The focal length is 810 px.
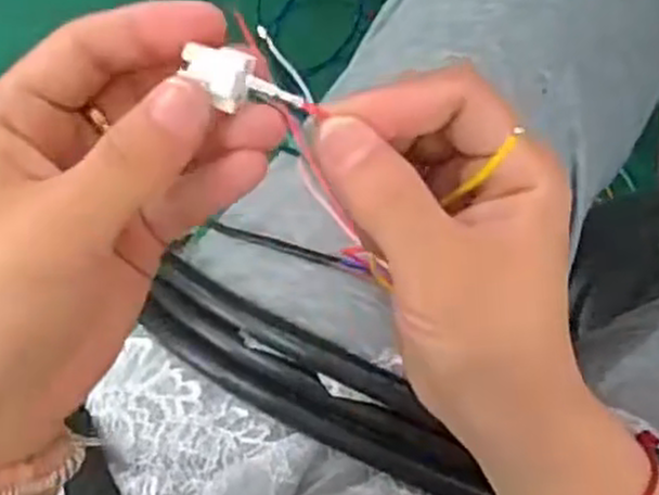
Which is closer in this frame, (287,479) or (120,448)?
(287,479)

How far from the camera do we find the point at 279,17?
0.928 meters

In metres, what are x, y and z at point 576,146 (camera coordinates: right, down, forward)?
(0.112, -0.046, 0.368)

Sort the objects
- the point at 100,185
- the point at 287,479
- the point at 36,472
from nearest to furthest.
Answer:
1. the point at 100,185
2. the point at 36,472
3. the point at 287,479

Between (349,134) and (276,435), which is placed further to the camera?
(276,435)

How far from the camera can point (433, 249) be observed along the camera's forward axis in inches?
8.59

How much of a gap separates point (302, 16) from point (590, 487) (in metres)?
0.774

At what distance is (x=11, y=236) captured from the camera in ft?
0.673

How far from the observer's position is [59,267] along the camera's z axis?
21.2cm

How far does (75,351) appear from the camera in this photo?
0.234 metres

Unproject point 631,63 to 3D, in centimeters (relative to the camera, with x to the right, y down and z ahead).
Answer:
(14.4, -8.8, 38.7)

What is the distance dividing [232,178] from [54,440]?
0.100m

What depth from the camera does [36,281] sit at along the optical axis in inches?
8.27

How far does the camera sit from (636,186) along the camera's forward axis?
0.618 meters

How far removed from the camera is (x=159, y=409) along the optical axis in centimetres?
39.6

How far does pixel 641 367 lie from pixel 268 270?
0.207 m

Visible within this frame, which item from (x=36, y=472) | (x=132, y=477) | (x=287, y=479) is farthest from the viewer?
(x=132, y=477)

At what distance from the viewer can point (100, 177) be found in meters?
0.212

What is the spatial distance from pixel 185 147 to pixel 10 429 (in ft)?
0.304

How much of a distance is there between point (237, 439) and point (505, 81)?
0.200 m

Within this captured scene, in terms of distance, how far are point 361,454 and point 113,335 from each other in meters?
0.154

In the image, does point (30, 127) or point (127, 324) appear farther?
point (127, 324)

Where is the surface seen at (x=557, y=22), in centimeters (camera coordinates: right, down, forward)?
(10.0, -9.9, 35.5)
